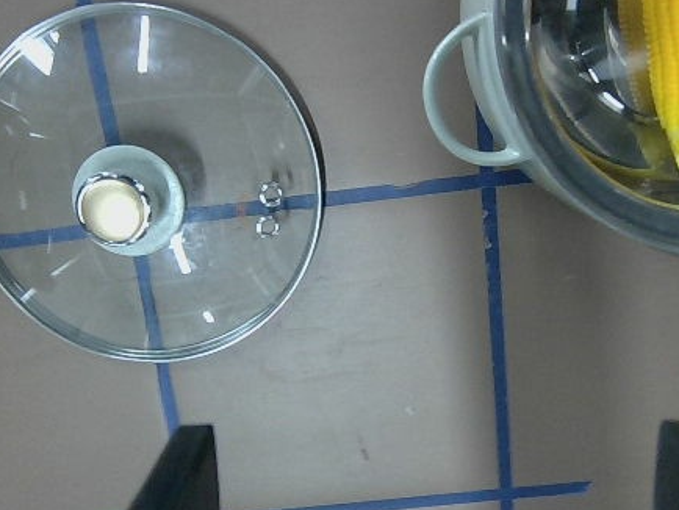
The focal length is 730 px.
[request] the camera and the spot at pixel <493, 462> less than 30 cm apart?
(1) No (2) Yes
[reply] 1
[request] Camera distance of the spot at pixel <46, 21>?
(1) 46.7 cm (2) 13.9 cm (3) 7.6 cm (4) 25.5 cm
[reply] 1
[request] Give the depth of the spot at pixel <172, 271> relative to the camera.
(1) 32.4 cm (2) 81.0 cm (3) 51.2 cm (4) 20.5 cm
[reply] 3
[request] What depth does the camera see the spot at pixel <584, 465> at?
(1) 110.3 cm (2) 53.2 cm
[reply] 2
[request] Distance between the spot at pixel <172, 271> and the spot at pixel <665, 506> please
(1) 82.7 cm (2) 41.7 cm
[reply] 2
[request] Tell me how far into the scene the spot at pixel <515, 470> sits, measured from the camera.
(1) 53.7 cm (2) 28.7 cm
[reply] 1
